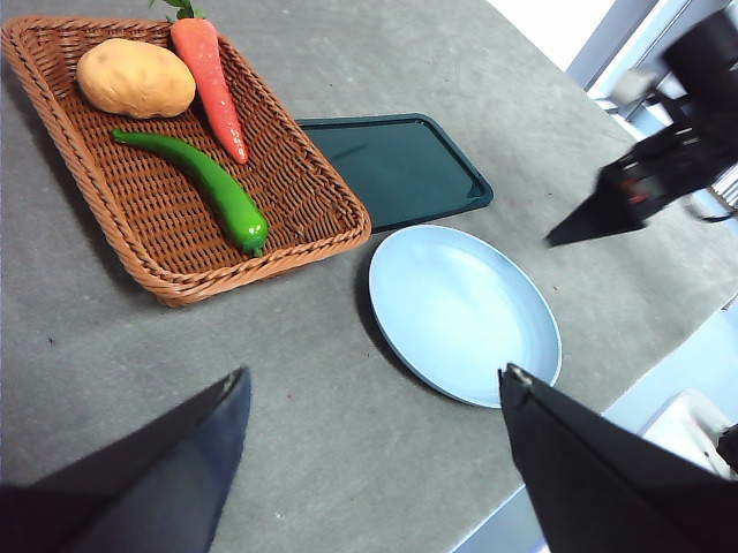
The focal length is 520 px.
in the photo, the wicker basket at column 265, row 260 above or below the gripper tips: Above.
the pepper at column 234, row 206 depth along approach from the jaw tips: 28.9 centimetres.
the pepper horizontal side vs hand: Left.
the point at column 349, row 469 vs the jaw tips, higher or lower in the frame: Lower.
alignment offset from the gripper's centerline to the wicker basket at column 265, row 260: Left by 7.7 centimetres, down by 4.4 centimetres.
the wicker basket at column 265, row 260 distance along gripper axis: 22.6 centimetres.
